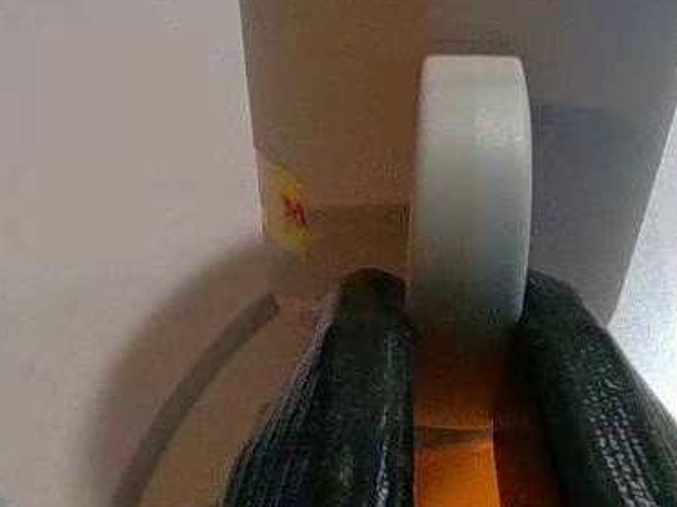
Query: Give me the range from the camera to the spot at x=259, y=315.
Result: 0.180 m
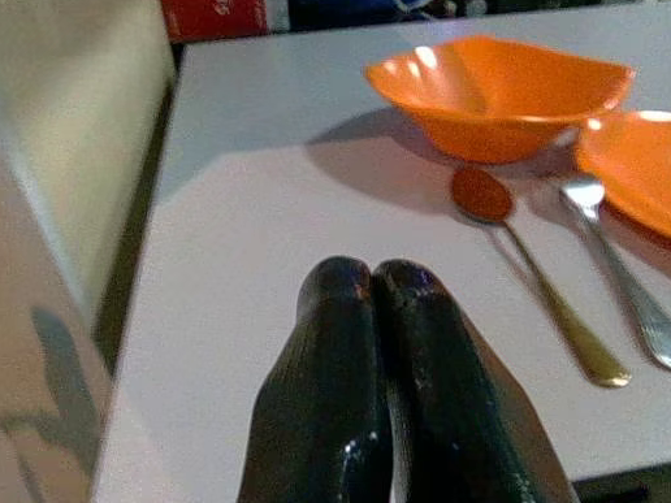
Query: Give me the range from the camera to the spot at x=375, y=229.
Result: 0.348 m
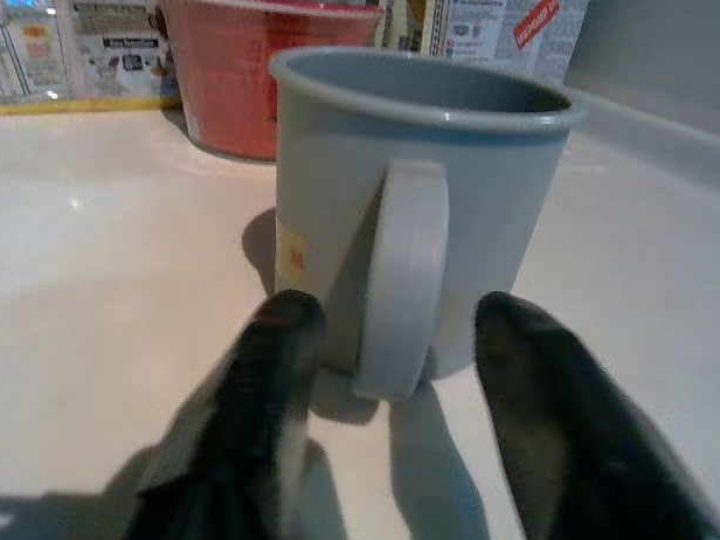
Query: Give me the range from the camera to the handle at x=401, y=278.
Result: 0.089 m
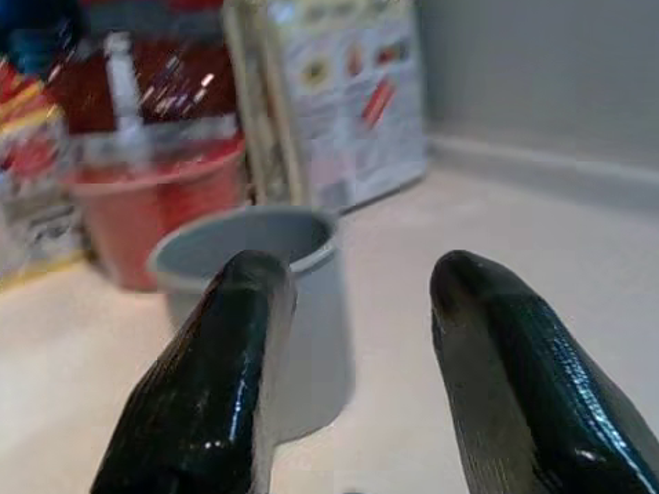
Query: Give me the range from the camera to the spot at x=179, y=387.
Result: 0.065 m
